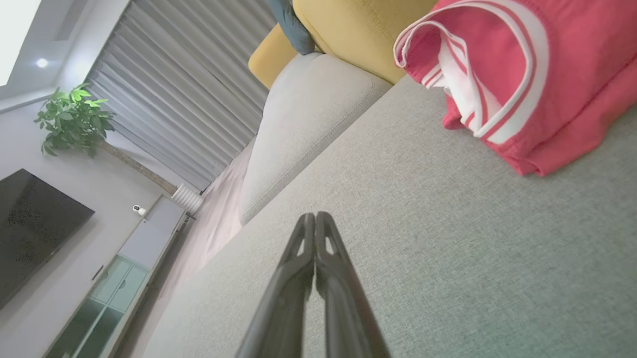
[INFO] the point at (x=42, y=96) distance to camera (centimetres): 307.3
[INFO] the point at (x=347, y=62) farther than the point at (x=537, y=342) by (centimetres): 95.8
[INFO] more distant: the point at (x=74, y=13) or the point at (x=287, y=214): point at (x=74, y=13)
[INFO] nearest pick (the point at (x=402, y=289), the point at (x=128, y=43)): point at (x=402, y=289)
